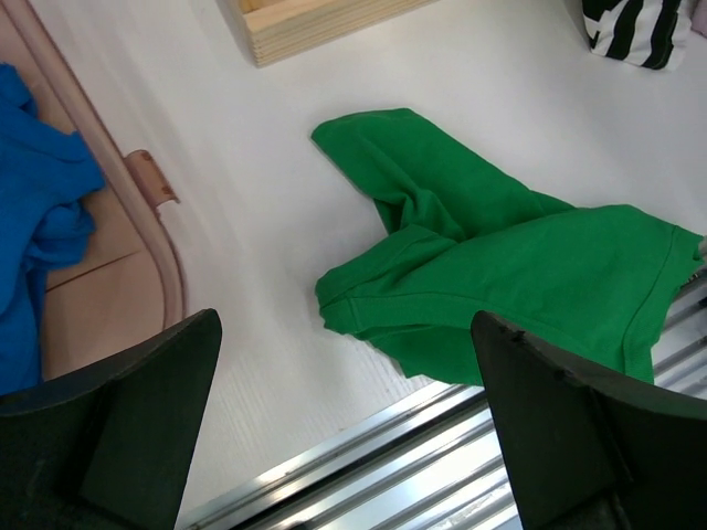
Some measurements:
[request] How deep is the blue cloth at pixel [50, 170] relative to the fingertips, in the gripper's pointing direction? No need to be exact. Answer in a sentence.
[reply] The approach-axis offset between the TCP and the blue cloth is 19 centimeters.
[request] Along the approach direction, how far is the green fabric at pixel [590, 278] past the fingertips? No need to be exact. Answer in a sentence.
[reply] Ignoring sideways offset, the green fabric is ahead of the fingertips along the gripper's pointing direction by 13 centimeters.
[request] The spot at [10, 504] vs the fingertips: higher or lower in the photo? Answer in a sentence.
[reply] The spot at [10, 504] is lower in the photo.
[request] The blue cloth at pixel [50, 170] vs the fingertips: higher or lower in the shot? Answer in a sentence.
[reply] In the shot, the blue cloth at pixel [50, 170] appears higher than the fingertips.
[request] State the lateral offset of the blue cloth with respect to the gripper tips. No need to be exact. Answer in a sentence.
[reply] With respect to the gripper tips, the lateral displacement of the blue cloth is 23 centimeters to the left.
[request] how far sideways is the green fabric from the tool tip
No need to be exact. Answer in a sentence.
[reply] The side offset from the fingertips to the green fabric works out to 19 centimeters to the right.
